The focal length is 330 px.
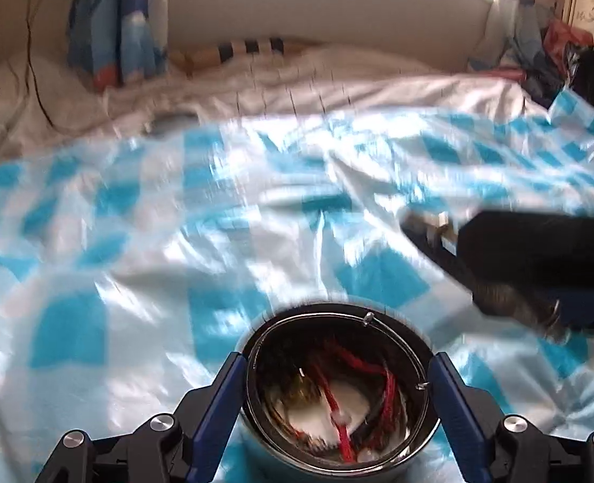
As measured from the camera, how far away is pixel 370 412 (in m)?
0.140

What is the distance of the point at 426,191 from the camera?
1.149ft

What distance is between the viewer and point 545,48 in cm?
80.8

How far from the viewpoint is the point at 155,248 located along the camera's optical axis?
0.237m

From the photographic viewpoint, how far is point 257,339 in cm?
15.1

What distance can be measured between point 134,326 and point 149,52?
71.8 centimetres

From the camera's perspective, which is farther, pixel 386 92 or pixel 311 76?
pixel 311 76

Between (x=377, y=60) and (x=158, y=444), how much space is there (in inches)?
39.13

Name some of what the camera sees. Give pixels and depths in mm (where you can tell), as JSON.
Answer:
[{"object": "silver bangle", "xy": [394, 333]}, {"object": "round metal tin", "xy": [328, 476], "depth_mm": 96}]

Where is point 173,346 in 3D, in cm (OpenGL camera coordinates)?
(-7.6, -6.1, -18.2)

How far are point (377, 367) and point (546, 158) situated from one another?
649 mm

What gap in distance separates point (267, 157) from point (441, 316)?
30.2 centimetres

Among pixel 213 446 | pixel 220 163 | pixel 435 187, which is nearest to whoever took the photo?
pixel 213 446

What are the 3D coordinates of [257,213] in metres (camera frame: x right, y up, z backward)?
(-0.036, 0.026, -0.297)

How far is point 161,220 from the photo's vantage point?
0.984ft

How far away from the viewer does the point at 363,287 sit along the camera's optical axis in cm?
23.7

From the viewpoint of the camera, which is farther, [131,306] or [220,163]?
[220,163]

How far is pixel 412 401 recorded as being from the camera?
13.4 cm
